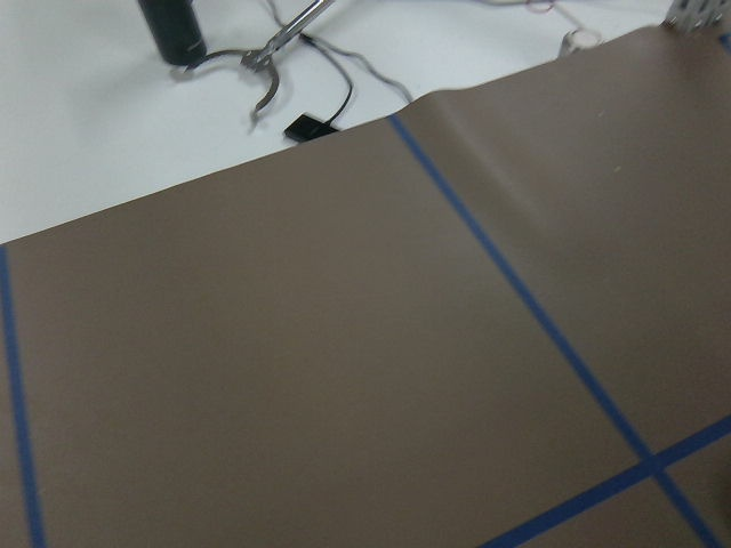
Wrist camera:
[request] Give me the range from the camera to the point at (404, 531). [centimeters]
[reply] 35.3
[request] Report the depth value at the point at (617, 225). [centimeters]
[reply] 46.0
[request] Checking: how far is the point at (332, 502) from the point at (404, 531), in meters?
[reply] 0.052
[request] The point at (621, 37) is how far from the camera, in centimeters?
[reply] 58.3
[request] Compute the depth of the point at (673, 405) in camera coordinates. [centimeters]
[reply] 38.1
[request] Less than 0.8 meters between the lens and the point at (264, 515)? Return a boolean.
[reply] True
